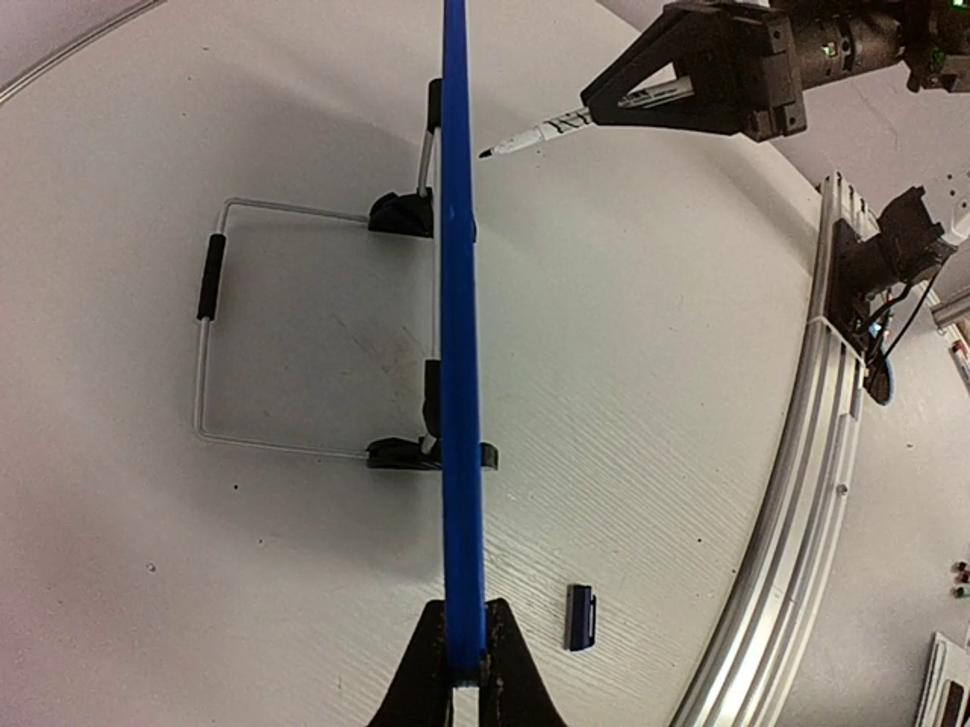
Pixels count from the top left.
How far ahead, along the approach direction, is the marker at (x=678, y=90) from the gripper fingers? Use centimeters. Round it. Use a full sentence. Along the gripper's pointing direction, the marker at (x=678, y=90) lies ahead of the fingertips by 21 centimeters.
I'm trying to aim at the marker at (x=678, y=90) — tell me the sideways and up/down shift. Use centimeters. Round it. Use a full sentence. To point right at the marker at (x=678, y=90), I need to shift 11 centimeters to the right and 11 centimeters up.
